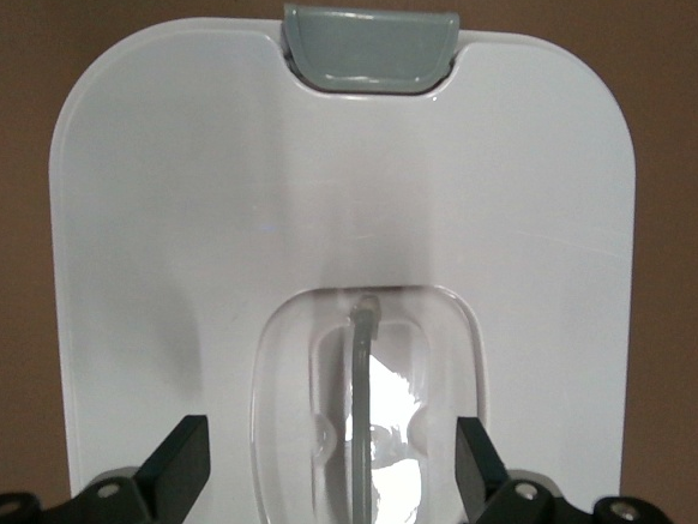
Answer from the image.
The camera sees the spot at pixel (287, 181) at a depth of 18 cm.
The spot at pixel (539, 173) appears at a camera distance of 19 cm.
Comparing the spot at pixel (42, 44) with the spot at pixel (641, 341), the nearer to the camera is the spot at pixel (42, 44).
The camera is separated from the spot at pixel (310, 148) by 17 cm.
